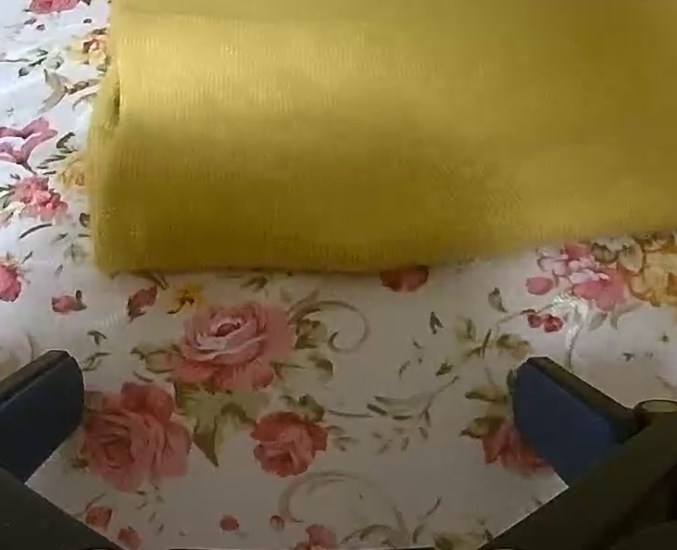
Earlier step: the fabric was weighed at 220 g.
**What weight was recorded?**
220 g

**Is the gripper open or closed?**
Open

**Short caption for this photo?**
Gripper near folded mustard fabric on floral cloth

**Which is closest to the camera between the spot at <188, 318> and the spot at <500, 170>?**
The nearer one is the spot at <188, 318>.

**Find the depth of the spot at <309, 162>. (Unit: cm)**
It's about 18.4 cm away.

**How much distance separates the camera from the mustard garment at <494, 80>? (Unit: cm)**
Maybe 21.6 cm.

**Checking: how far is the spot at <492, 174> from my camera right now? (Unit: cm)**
Roughly 18.5 cm from the viewpoint.

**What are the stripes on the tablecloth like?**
The cloth underneath has a floral print, not stripes.

